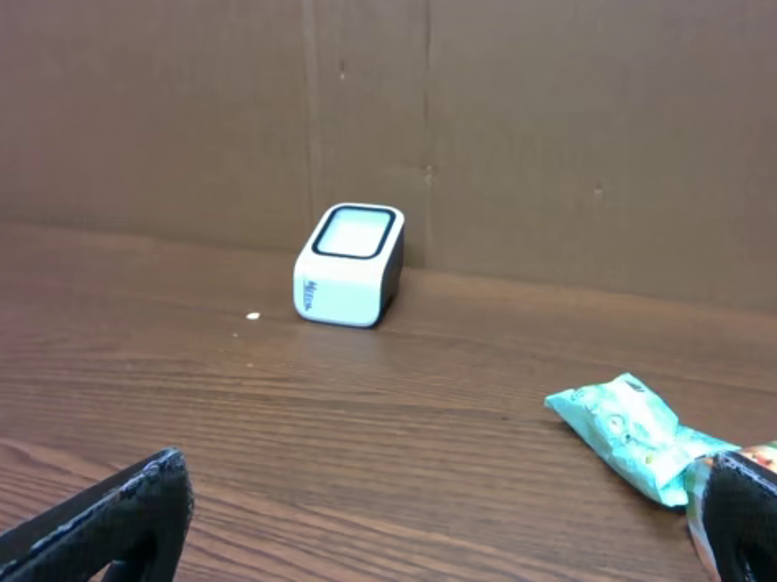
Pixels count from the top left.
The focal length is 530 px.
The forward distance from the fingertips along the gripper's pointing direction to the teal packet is 21.5 cm.
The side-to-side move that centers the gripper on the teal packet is 11.5 cm to the right.
